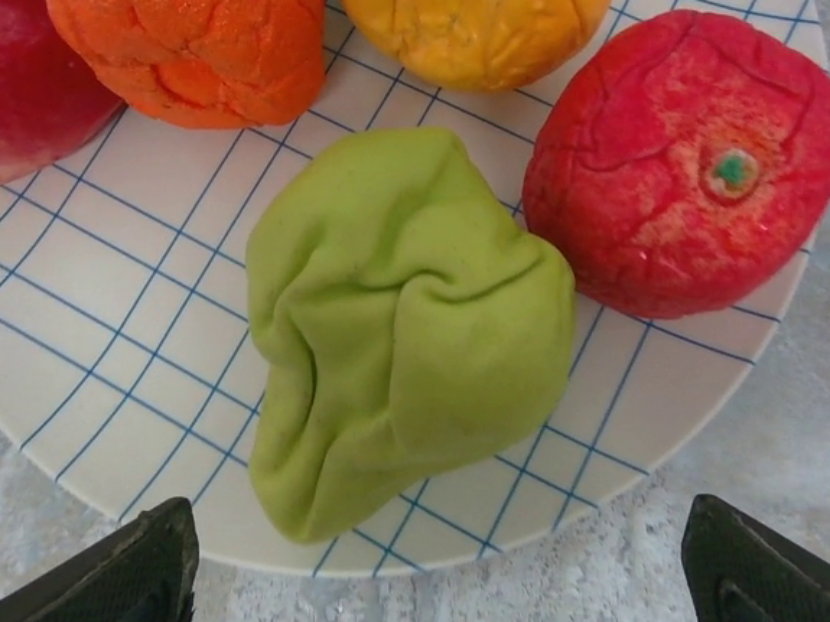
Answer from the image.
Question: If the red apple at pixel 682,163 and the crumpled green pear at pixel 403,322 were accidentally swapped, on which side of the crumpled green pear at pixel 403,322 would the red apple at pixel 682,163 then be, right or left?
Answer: left

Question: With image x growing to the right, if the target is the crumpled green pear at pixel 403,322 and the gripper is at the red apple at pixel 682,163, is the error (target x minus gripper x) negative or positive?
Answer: negative

